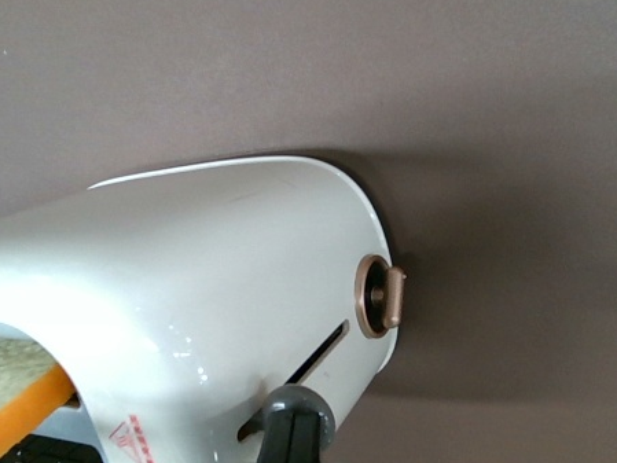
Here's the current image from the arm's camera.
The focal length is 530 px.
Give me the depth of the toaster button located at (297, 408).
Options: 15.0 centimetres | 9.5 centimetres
15.0 centimetres

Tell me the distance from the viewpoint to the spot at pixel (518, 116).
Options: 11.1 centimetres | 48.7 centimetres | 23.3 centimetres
23.3 centimetres

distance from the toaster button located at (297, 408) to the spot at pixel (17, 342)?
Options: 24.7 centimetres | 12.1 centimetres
12.1 centimetres

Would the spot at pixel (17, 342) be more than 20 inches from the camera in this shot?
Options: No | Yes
No

